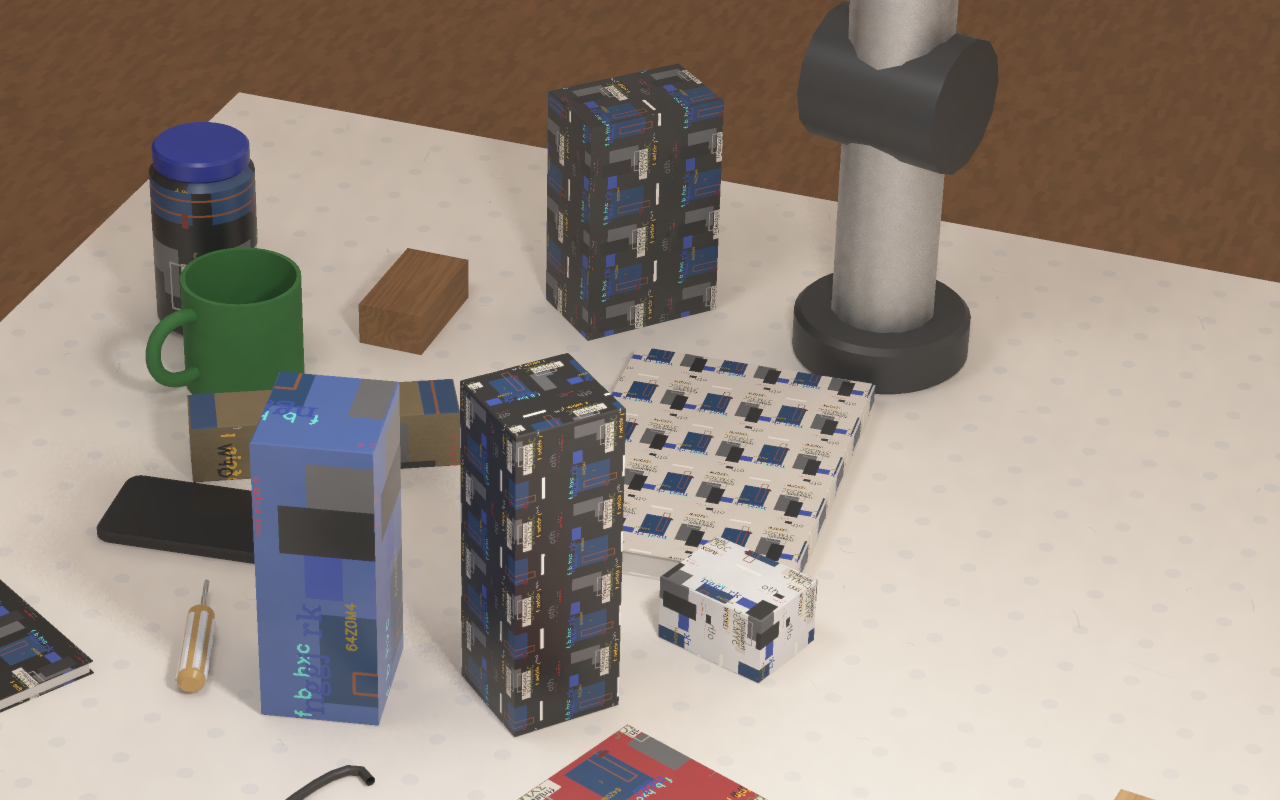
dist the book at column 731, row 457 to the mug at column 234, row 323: 0.33 meters
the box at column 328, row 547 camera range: 1.85 meters
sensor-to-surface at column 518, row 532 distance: 1.83 meters
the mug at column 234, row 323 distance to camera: 2.16 meters
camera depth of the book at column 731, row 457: 2.13 meters
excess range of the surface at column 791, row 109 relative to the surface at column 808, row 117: 1.87 meters
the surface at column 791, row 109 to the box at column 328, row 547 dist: 2.26 meters
